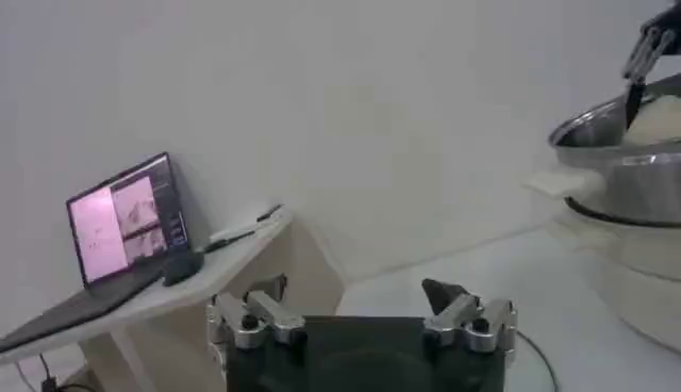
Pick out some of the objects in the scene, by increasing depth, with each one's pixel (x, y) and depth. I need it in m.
black computer mouse: [178, 267], 0.607 m
black laptop: [125, 227], 0.887 m

